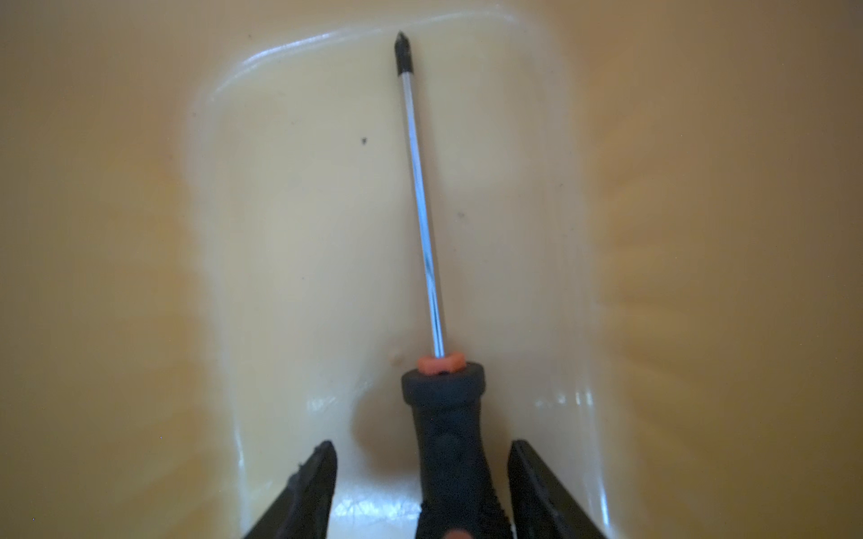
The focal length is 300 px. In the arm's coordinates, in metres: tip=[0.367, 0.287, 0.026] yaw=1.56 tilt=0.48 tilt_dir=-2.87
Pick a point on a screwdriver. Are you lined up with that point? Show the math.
Screwdriver: pixel (444, 420)
Where the gripper would land: (420, 452)
Offset right in the image: about 0.007 m
Offset up in the image: about 0.011 m
Image right, in the arm's axes = (cos(yaw), sin(yaw)) = (cos(1.56), sin(1.56)) = (0.011, 1.000)
Image up, in the arm's axes = (-sin(yaw), cos(yaw)) = (-1.000, 0.011)
Move = offset right * image right + offset up * image up = 0.007 * (0.011, 1.000) + 0.011 * (-1.000, 0.011) = (-0.011, 0.007) m
Goal = tip + move = (0.367, 0.287) + (-0.011, 0.007) = (0.356, 0.294) m
Length of the move = sqrt((-0.011)^2 + 0.007^2) = 0.013 m
Lined up (within 0.02 m)? 0.013 < 0.02, so yes
